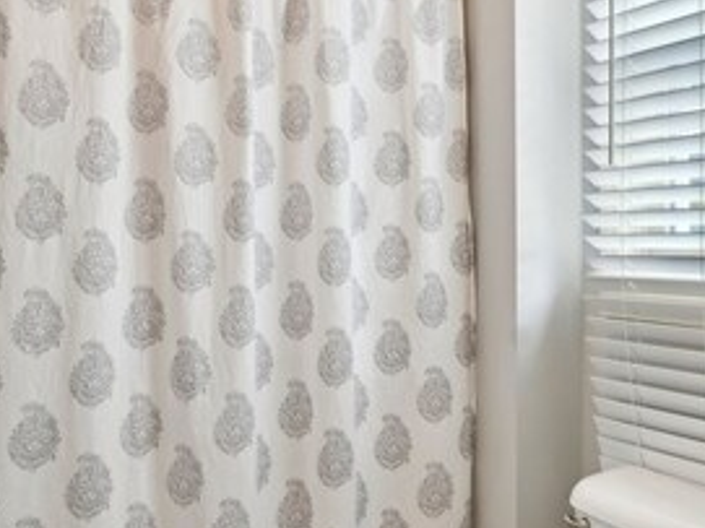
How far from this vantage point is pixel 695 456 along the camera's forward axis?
5.07 feet

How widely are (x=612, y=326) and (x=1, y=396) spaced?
1139 mm

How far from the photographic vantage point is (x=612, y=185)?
1.78 meters

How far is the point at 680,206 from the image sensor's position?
160 centimetres

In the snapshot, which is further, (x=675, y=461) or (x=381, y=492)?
(x=381, y=492)

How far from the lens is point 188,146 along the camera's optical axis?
1810 mm

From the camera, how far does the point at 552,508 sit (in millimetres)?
1881

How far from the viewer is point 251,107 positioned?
184cm

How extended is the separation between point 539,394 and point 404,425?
0.30 m

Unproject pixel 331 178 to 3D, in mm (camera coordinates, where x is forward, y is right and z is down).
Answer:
(1899, -34, -180)

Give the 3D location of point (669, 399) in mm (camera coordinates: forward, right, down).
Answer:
(1611, 599, 257)

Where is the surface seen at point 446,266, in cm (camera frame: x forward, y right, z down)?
(196, 21, 1)

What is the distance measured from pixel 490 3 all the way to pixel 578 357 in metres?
0.80

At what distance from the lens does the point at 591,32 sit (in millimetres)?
1833

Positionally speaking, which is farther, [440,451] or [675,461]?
[440,451]

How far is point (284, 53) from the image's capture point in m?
1.90

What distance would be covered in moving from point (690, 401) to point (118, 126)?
3.87 feet

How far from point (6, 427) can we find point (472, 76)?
1147mm

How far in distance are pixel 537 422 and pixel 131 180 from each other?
3.08 feet

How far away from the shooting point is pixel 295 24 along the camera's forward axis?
1.90 m
